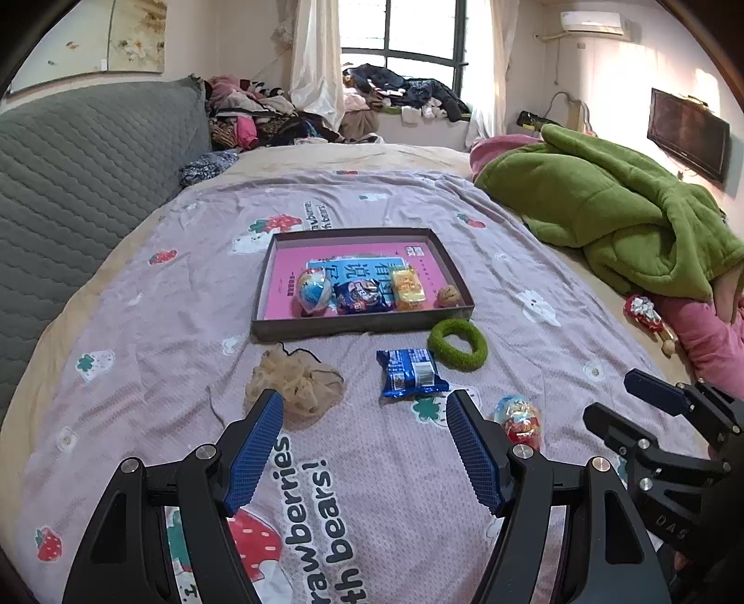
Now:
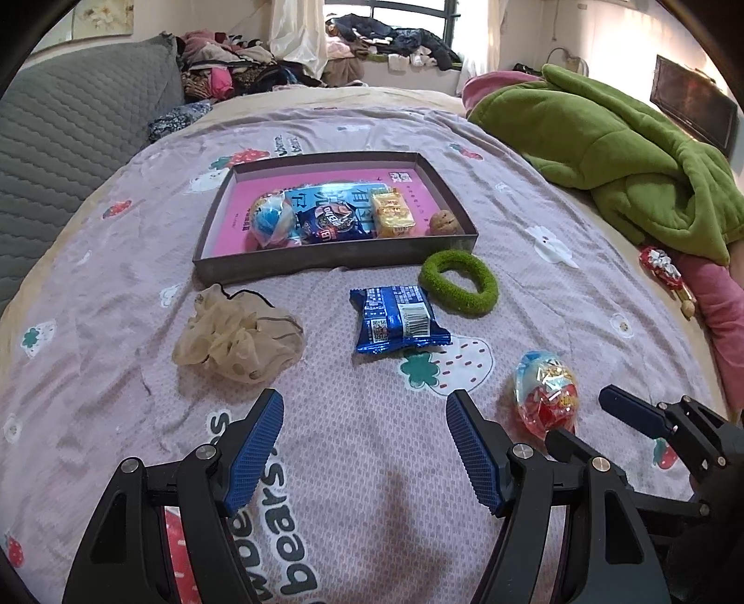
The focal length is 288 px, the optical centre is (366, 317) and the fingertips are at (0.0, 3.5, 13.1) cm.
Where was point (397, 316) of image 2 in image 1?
[411, 371]
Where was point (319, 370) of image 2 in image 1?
[356, 408]
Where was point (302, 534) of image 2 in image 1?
[344, 518]
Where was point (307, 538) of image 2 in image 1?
[347, 521]
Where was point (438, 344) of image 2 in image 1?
[440, 391]
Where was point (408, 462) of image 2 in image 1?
[417, 469]
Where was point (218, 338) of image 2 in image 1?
[287, 384]
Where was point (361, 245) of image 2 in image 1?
[384, 316]
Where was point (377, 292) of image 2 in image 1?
[397, 353]
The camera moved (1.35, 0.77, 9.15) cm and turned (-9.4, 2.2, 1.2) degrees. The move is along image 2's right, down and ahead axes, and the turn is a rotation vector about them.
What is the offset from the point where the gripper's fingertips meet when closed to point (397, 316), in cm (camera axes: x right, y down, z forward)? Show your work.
In image 1: (411, 371)
Lens distortion: small
Without the rotation = (411, 371) rotated by (9.4, -2.2, -1.2) degrees = (400, 322)
Parallax in y = 322 − 316 = 6 px, too small to triangulate
Depth ≈ 21.0 cm
Right of the camera = (x − centre x) × depth ÷ focal length = (397 − 366) × 21.0 ÷ 288 = 2.3 cm
Down from the camera = (y − centre y) × depth ÷ focal length = (316 − 317) × 21.0 ÷ 288 = -0.1 cm
From the fingertips = (right, down, depth) − fingertips = (2.3, -0.1, 21.0) − (0.0, 3.5, 13.1) = (2.3, -3.6, 7.9) cm
Between the fingers? no
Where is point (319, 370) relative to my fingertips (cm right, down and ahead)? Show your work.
In image 1: (356, 408)
Lens distortion: small
Without the rotation = (356, 408) rotated by (9.4, -2.2, -1.2) degrees = (347, 359)
Parallax in x = 347 − 319 = 28 px
Pixels from centre = 347 − 366 = -19 px
Depth = (focal length × move right − pixels from centre × move ahead) ÷ parallax = (288 × 1.35 − (-19) × 9.15) ÷ 28 = (388.8 − (-173.85)) ÷ 28 = 562.65 ÷ 28 = 20.1 cm
Right of the camera ≈ -3.4 cm
Down from the camera ≈ 3.8 cm
From the fingertips = (right, down, depth) − fingertips = (-3.4, 3.8, 20.1) − (0.0, 3.5, 13.1) = (-3.4, 0.3, 7.0) cm
Between the fingers? no
